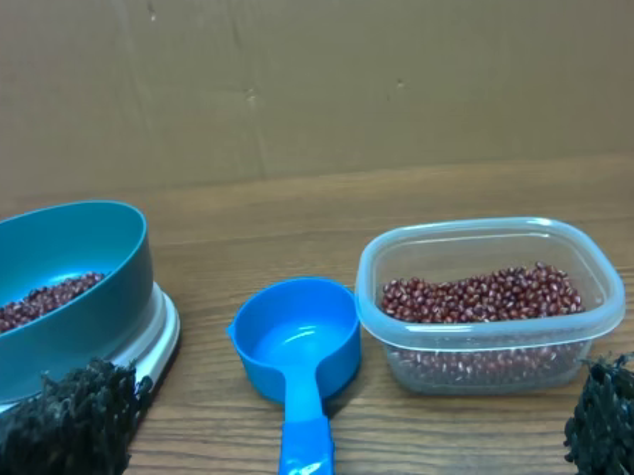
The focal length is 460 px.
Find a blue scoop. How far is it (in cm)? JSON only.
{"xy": [294, 328], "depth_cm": 35.3}
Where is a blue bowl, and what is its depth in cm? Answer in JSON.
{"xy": [60, 241], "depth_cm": 37.8}
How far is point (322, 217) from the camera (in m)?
0.525
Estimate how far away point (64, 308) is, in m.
0.254
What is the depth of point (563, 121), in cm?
58.3
